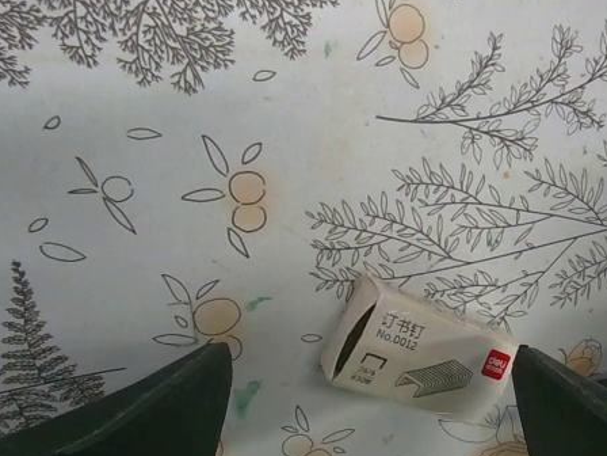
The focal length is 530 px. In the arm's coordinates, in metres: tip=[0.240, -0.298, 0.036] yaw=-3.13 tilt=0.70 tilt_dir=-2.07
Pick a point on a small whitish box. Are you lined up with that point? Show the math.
Small whitish box: pixel (401, 349)
Where the gripper would land if it went straight down: (372, 358)
Gap right in the picture ≈ 0.007 m
Gap up in the picture ≈ 0.003 m
Picture right, in the arm's axes = (cos(yaw), sin(yaw)) = (cos(-3.13), sin(-3.13)) = (-1.000, -0.012)
Picture up, in the arm's axes = (-sin(yaw), cos(yaw)) = (0.012, -1.000)
Move = gap right · picture right + gap up · picture up = 0.007 · (-1.000, -0.012) + 0.003 · (0.012, -1.000) = (-0.007, -0.003) m
Goal = tip + move = (0.240, -0.298) + (-0.007, -0.003) = (0.233, -0.301) m
Length of the move = √((-0.007)² + (-0.003)²) = 0.008 m
Lined up (within 0.02 m)? 0.008 < 0.02, so yes
